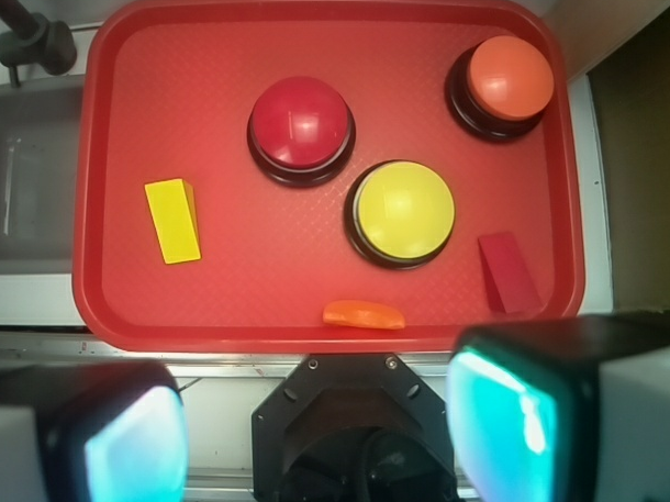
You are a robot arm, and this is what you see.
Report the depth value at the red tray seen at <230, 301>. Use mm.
309 mm
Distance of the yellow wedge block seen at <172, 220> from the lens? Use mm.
300 mm
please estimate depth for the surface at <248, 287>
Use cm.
31.1 cm
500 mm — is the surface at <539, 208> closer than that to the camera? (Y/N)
Y
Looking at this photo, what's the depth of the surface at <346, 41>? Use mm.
337 mm
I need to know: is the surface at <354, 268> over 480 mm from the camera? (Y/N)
N
